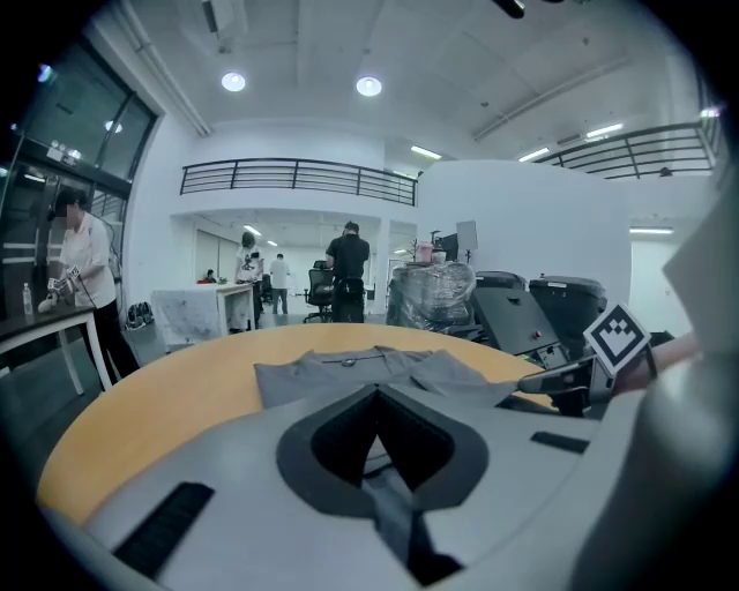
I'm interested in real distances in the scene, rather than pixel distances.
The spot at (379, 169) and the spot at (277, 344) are 5.0 meters apart.
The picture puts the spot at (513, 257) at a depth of 1.9 meters.
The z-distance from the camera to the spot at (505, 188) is 1.8 meters.
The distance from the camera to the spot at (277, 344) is 0.5 meters.
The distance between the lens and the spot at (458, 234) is 2.2 meters.
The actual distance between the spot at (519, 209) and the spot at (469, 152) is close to 4.9 meters.
